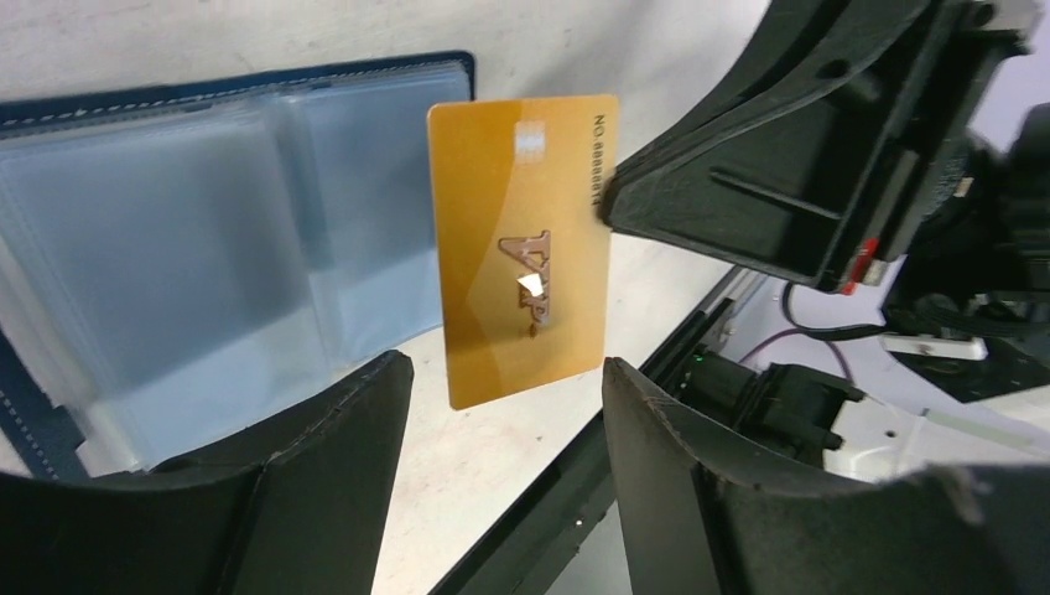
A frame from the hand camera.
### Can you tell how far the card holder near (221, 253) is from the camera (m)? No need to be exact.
Approx. 0.15 m.

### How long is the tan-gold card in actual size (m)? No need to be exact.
Approx. 0.08 m.

